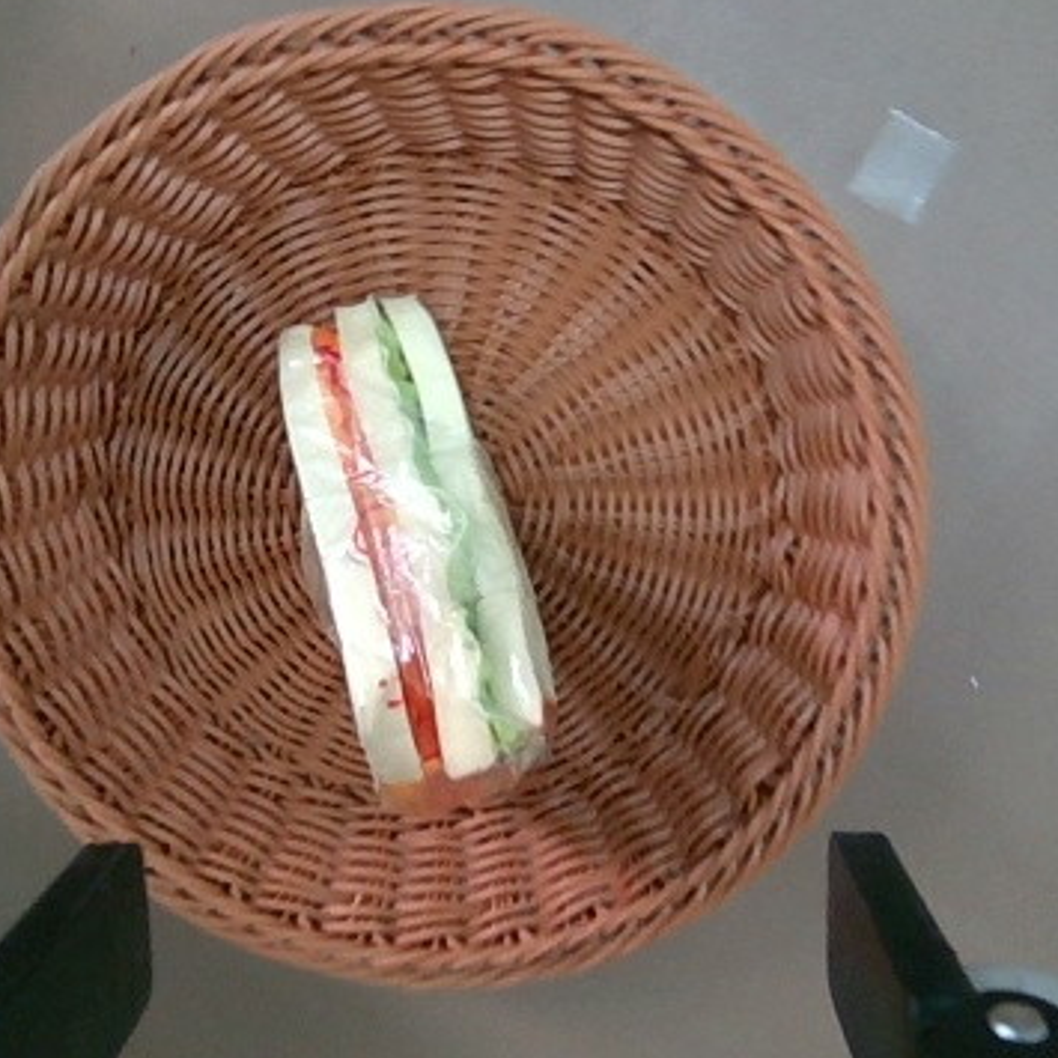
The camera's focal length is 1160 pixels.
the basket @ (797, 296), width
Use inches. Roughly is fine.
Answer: My estimate is 11 in.
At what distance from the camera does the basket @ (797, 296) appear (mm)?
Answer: 336 mm.
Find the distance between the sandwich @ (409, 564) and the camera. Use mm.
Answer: Roughly 299 mm from the viewpoint.
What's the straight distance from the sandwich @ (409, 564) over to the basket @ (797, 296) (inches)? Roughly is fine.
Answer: Close to 5 in.
